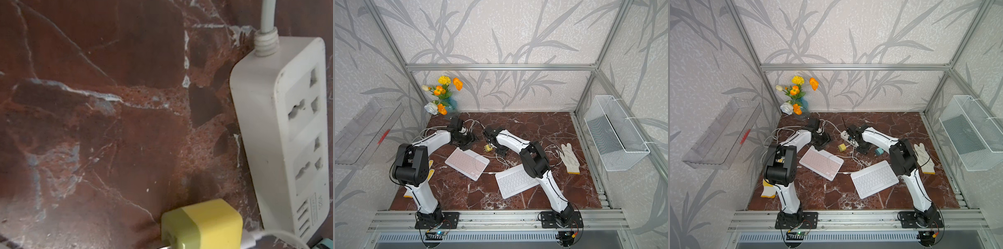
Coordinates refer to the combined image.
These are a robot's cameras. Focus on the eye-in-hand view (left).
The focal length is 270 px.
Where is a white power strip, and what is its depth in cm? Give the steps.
Location: (286, 136)
Opposite edges: (230, 79), (326, 76)
Size in the image = sqrt((326 - 230)**2 + (79 - 76)**2) = 96 px
True size ~ 6.1 cm
Distance from the camera = focal length * true size / size in the image = 270 * 6.1 / 96 = 17.2 cm
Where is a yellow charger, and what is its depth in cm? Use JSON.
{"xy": [198, 244], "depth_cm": 15.5}
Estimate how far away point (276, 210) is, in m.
0.216
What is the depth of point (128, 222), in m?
0.157
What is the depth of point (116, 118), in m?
0.134
